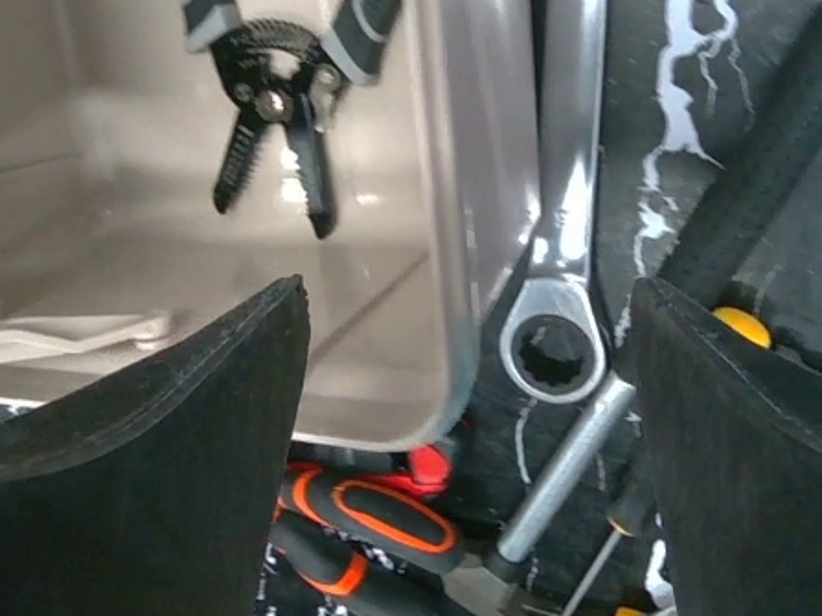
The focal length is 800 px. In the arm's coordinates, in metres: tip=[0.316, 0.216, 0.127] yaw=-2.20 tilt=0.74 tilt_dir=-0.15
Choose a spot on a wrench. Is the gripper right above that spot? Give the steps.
Wrench: at (552, 326)
Going straight down, the gripper lands at: (599, 178)
Gap right in the image ≈ -0.015 m
Gap up in the image ≈ -0.051 m
Image right, in the arm's axes = (cos(yaw), sin(yaw)) = (cos(-2.20), sin(-2.20)) = (-0.589, -0.808)
Image up, in the arm's axes = (-sin(yaw), cos(yaw)) = (0.808, -0.589)
Move = gap right × image right + gap up × image up = -0.015 × (-0.589, -0.808) + (-0.051) × (0.808, -0.589) = (-0.032, 0.042) m
Target = tip + move = (0.316, 0.216) + (-0.032, 0.042) = (0.284, 0.258) m
Distance to move = √((-0.032)² + 0.042²) = 0.053 m
Lined up (within 0.02 m)? 0.053 ≥ 0.02, so no
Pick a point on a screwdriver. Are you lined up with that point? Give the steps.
Screwdriver: at (627, 513)
Going straight down, the gripper lands at: (599, 178)
Gap right in the image ≈ 0.016 m
Gap up in the image ≈ -0.108 m
Image right, in the arm's axes = (cos(yaw), sin(yaw)) = (cos(-2.20), sin(-2.20)) = (-0.589, -0.808)
Image up, in the arm's axes = (-sin(yaw), cos(yaw)) = (0.808, -0.589)
Move = gap right × image right + gap up × image up = 0.016 × (-0.589, -0.808) + (-0.108) × (0.808, -0.589) = (-0.097, 0.051) m
Target = tip + move = (0.316, 0.216) + (-0.097, 0.051) = (0.219, 0.267) m
Distance to move = √((-0.097)² + 0.051²) = 0.110 m
Lined up (within 0.02 m)? 0.110 ≥ 0.02, so no
